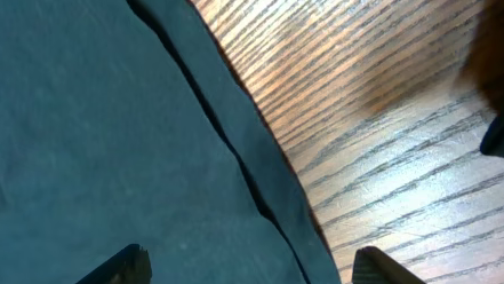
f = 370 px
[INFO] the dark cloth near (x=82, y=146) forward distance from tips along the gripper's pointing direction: 8 centimetres
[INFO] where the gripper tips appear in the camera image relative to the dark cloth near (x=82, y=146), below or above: Below
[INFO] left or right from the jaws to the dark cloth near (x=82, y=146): Left
